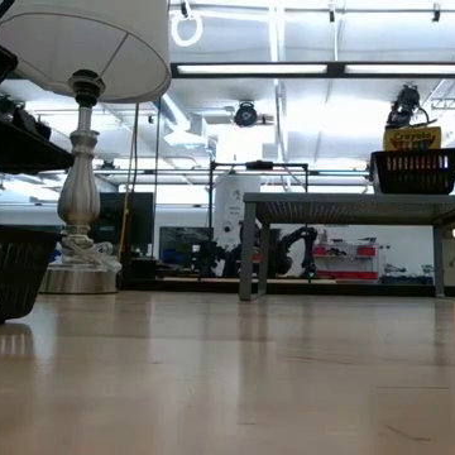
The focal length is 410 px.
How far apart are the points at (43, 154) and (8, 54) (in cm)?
11.3
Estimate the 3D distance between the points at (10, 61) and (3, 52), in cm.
1.3
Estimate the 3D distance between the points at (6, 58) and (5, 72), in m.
0.014
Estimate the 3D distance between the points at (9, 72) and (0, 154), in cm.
11.2
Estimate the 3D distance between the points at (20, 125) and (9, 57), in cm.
6.2
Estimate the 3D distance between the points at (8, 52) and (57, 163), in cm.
11.6
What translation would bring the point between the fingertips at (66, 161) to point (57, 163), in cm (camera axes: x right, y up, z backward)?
0.0, -0.4, 1.4
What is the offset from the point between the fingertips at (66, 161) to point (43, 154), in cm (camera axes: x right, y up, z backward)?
-1.0, 0.2, 1.7
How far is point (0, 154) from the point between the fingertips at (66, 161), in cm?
4.7
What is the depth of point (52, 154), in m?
0.340
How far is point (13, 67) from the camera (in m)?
0.391
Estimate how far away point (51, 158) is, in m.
0.340
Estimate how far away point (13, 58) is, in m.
0.371
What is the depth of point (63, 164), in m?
0.365
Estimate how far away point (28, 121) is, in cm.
38.1
